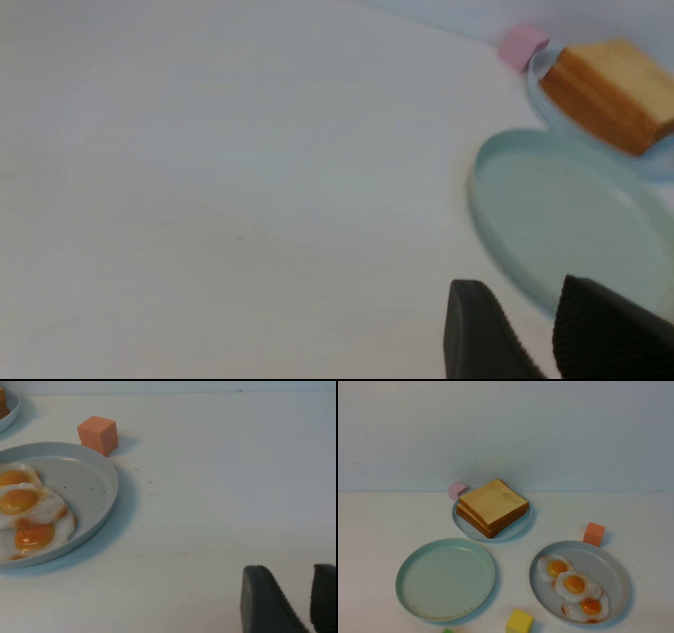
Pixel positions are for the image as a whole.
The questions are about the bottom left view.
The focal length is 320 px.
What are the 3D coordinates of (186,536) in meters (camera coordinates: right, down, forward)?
(0.018, 0.029, 0.308)

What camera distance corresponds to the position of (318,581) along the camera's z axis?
113 mm

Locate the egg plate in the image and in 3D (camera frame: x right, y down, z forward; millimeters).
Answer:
(90, 483), at (-89, -27, 363)

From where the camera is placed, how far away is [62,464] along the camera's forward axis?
15.34 inches

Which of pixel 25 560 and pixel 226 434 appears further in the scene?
pixel 226 434

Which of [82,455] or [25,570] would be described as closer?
[25,570]

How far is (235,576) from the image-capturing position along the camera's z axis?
0.898 ft

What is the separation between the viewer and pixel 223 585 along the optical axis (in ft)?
0.88

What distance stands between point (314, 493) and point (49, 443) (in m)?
0.32

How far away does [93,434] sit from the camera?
391mm

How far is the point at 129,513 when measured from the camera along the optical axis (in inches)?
13.16

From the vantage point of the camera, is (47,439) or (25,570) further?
(47,439)

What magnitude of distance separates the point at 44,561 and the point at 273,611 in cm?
24.1

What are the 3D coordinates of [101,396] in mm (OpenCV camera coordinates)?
(-114, -187, 545)

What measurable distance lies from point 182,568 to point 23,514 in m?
0.16

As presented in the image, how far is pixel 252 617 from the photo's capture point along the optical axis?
0.08 m

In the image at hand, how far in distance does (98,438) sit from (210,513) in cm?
16.9

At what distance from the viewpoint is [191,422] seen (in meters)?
0.48
